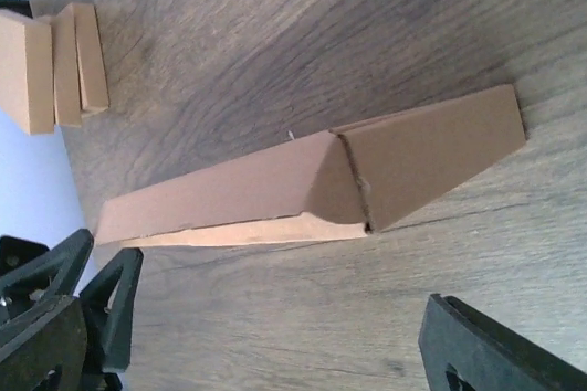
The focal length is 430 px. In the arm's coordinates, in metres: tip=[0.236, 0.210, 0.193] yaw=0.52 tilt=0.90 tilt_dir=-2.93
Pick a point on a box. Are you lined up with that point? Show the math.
Box: pixel (345, 182)
Where the gripper would land if lowered straight down: (540, 190)
Offset right in the image ≈ -0.008 m
Offset up in the image ≈ 0.024 m
Image right, in the arm's axes = (cos(yaw), sin(yaw)) = (cos(0.52), sin(0.52)) = (0.868, 0.497)
Image up, in the arm's axes = (-sin(yaw), cos(yaw)) = (-0.497, 0.868)
Move = offset right × image right + offset up × image up = -0.008 × (0.868, 0.497) + 0.024 × (-0.497, 0.868) = (-0.019, 0.017) m
New position = tip + move = (0.236, 0.210) + (-0.019, 0.017) = (0.217, 0.227) m
Distance to move = √((-0.019)² + 0.017²) = 0.025 m
Lined up (within 0.02 m)? 0.025 ≥ 0.02, so no
